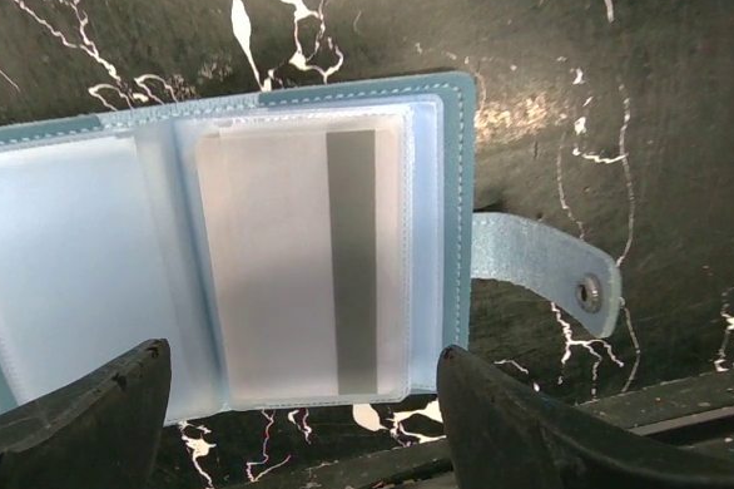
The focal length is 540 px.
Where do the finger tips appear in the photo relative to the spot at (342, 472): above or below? Above.
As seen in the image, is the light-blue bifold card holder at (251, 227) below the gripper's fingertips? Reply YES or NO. NO.
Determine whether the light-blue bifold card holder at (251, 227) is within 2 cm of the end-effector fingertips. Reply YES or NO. NO.
